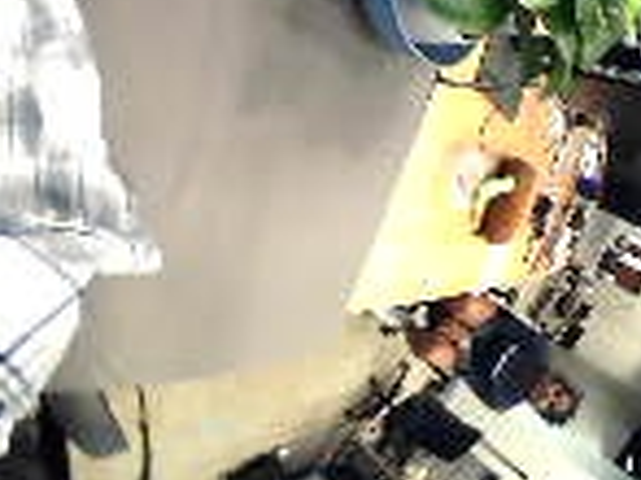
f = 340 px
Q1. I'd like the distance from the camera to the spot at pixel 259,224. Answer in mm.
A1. 318mm

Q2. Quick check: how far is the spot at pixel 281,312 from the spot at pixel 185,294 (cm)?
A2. 12.4cm

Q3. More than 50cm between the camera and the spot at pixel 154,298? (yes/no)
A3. no

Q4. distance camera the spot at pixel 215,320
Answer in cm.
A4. 33.5cm

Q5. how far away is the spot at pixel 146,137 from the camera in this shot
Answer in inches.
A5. 8.7in

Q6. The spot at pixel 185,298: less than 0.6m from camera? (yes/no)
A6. yes

